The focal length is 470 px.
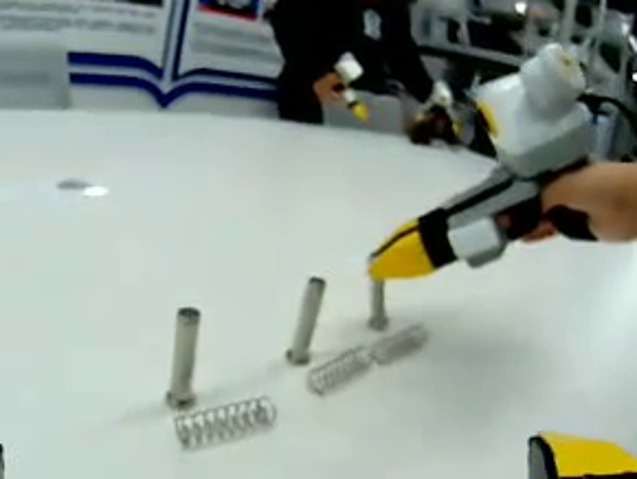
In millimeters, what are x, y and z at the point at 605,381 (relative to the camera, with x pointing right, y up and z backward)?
(256, -124, -341)

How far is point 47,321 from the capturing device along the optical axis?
0.851 ft

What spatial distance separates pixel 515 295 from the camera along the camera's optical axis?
48.0 cm

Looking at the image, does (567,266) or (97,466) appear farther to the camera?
(567,266)

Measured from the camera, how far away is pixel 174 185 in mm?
572

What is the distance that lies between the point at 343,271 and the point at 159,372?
0.23 m

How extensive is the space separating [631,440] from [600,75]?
11.389ft

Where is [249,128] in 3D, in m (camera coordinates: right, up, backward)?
(-0.170, 0.277, -1.129)

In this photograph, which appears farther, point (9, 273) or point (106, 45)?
point (106, 45)

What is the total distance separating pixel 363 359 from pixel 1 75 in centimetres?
106.3

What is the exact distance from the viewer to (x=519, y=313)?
17.37 inches

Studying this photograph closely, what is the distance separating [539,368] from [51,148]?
0.70 metres

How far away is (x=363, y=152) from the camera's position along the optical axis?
1141 mm

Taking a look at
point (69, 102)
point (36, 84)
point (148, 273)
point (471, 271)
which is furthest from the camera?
point (69, 102)

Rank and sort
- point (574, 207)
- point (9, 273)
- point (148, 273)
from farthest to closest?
point (148, 273)
point (9, 273)
point (574, 207)

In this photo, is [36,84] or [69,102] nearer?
[36,84]

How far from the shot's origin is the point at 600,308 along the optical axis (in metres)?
0.50

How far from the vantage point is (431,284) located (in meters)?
0.46

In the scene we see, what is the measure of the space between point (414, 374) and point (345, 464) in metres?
0.11

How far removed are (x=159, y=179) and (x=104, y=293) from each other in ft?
1.02

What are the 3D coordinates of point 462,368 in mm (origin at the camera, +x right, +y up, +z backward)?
(109, -95, -327)

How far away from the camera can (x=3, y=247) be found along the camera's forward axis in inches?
12.78

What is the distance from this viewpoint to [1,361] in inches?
8.35
